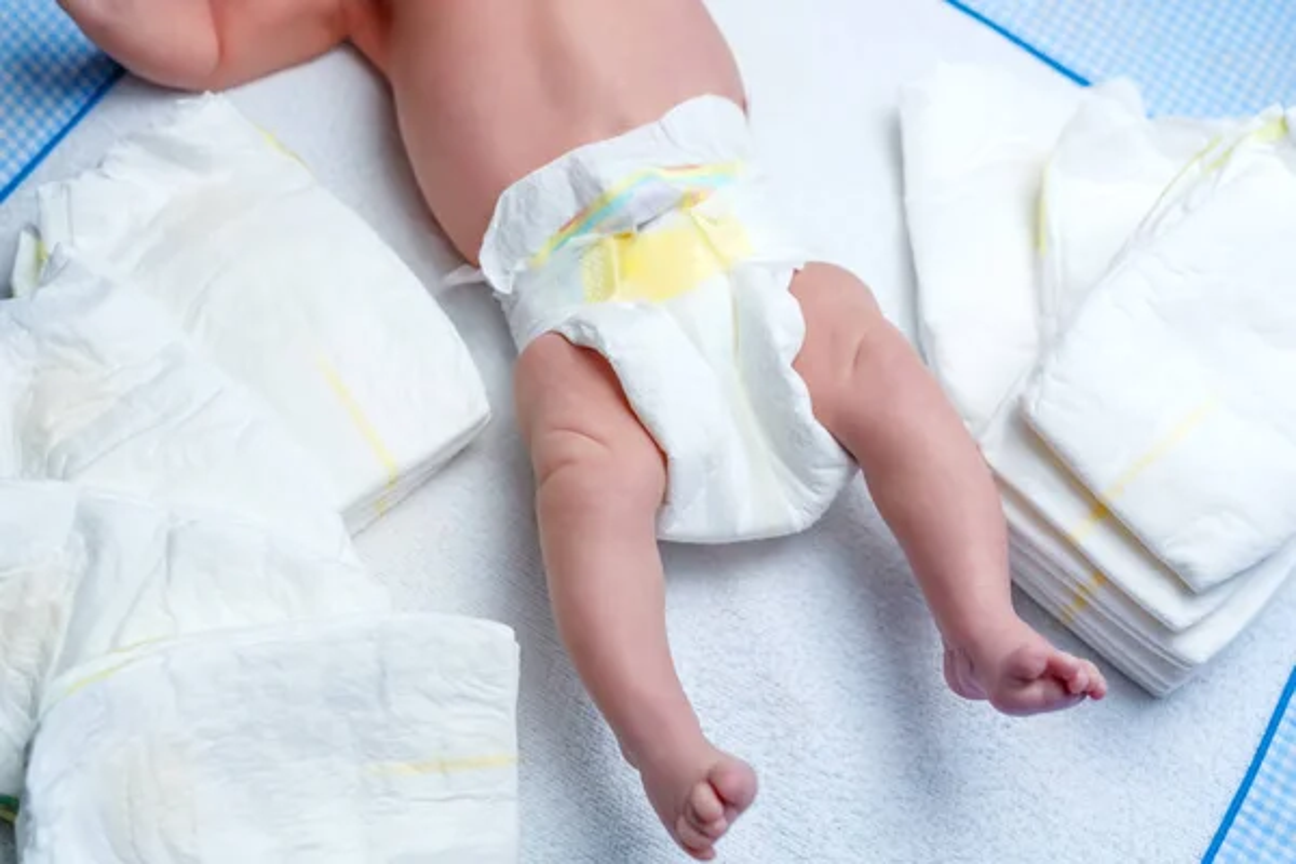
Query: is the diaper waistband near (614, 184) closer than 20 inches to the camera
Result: No.
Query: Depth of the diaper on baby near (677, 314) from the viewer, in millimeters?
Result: 906 millimeters.
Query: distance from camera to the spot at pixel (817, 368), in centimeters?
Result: 90.2 centimeters.
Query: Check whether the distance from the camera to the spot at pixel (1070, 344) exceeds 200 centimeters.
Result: No.
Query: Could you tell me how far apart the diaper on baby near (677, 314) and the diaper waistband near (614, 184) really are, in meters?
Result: 0.059 meters.
